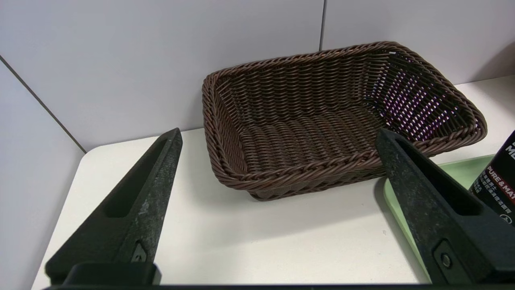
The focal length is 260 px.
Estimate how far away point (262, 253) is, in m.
0.297
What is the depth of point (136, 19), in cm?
30.9
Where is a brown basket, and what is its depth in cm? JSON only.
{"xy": [299, 108], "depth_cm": 41.6}
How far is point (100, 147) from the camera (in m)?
0.435
